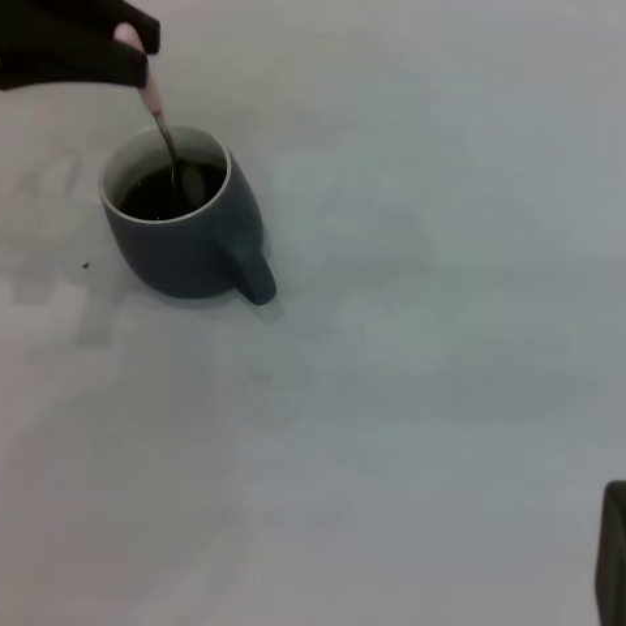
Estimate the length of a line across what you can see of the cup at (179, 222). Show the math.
Real size ≈ 9.1 cm
Opposite edges: (115, 237), (255, 205)
Size in the image = √((255 − 115)² + (237 − 205)²) = 144 px
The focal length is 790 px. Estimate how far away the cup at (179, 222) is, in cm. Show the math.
Distance = focal length × real size / size in the image = 790 × 9.1 / 144 = 49.9 cm
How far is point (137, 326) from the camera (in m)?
0.535
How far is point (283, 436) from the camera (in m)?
0.497
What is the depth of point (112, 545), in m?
0.462
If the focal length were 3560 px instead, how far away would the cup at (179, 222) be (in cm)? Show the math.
Distance = focal length × real size / size in the image = 3560 × 9.1 / 144 = 225.0 cm
